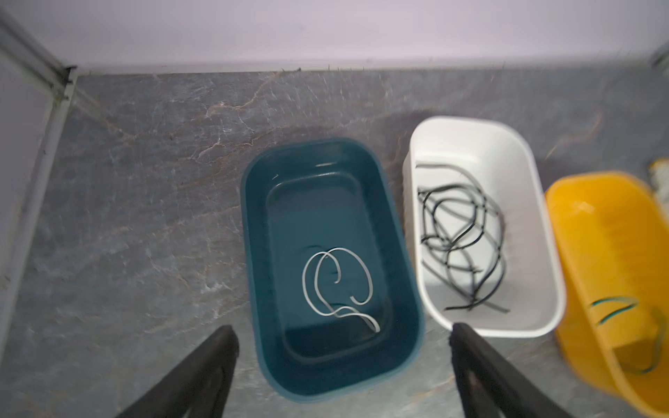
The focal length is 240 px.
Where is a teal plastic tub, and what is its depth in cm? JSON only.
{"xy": [317, 202], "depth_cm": 32.6}
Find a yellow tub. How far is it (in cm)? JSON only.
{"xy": [607, 218], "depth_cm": 34.4}
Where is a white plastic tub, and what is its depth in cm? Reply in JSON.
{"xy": [484, 147], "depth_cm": 34.4}
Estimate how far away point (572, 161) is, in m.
0.39
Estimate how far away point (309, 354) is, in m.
0.27
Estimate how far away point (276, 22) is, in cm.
36.6
